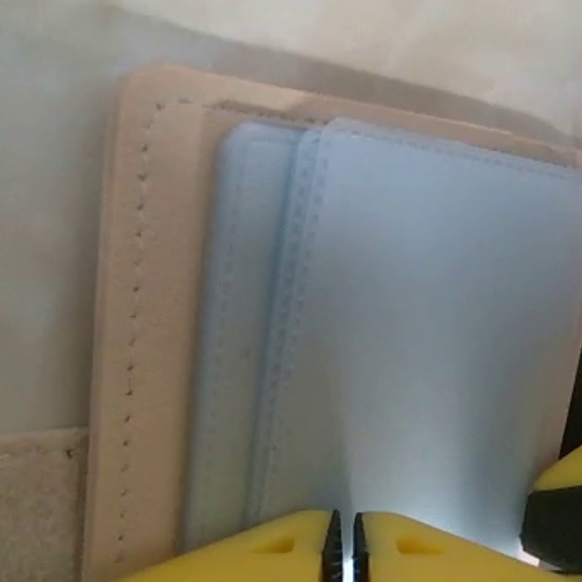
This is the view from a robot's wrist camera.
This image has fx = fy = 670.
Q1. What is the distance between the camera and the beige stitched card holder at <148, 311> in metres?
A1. 0.08

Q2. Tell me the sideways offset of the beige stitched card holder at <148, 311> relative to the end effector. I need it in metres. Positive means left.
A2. +0.02

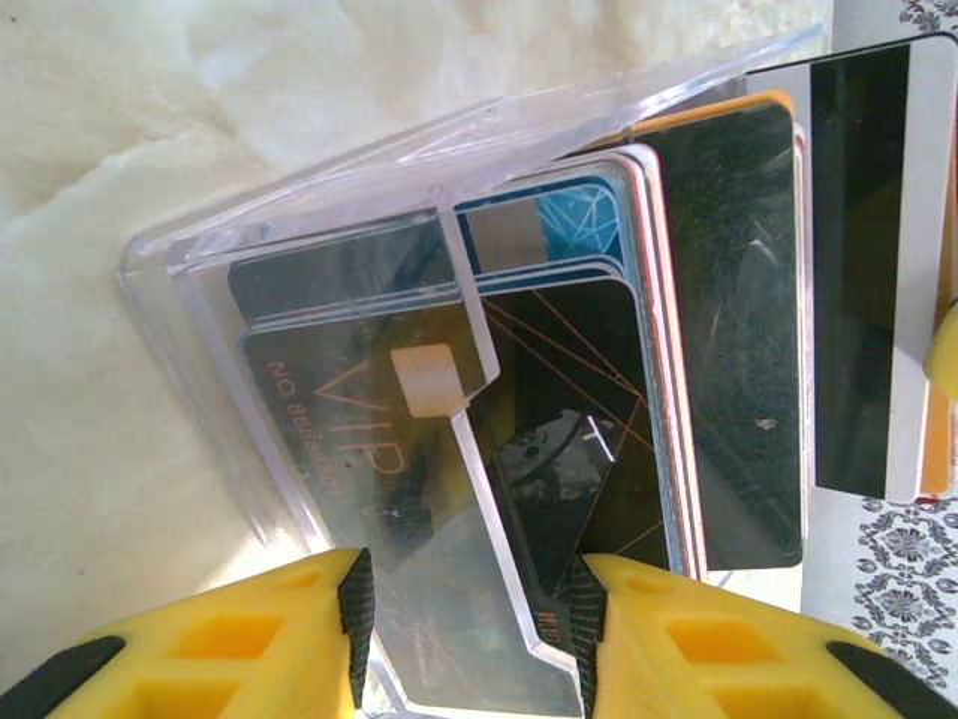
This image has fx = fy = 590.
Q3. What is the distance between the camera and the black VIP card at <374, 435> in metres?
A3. 0.08

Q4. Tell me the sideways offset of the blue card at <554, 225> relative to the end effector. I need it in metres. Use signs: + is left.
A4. -0.01

